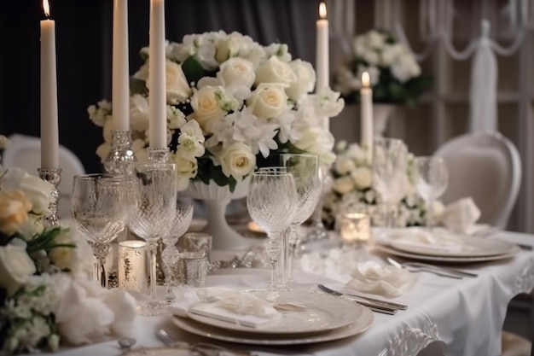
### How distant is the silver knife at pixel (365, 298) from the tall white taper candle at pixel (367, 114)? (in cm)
79.2cm

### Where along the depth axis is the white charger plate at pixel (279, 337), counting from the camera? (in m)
1.626m

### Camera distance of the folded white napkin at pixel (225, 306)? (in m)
1.686m

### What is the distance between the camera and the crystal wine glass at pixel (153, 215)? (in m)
1.750m

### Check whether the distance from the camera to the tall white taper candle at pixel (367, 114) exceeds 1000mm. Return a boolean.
True

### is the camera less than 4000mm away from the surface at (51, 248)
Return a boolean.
True

